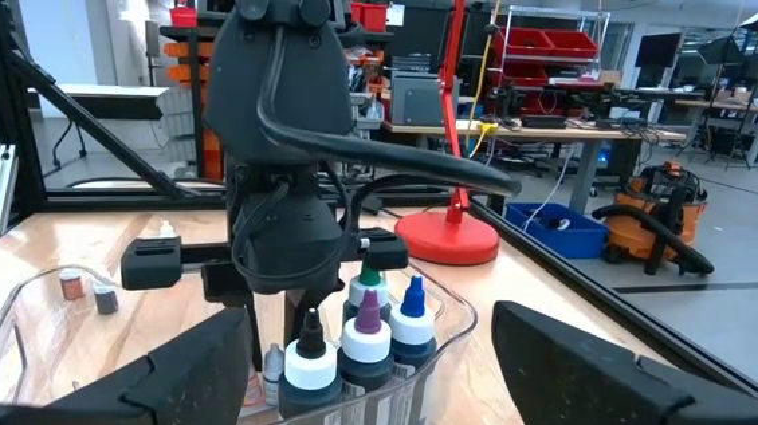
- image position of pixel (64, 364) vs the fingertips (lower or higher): Lower.
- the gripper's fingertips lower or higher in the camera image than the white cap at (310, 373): Higher.
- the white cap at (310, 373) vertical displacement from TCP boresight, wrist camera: 3 inches down.
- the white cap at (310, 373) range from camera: 9 inches.
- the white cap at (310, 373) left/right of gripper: Left.
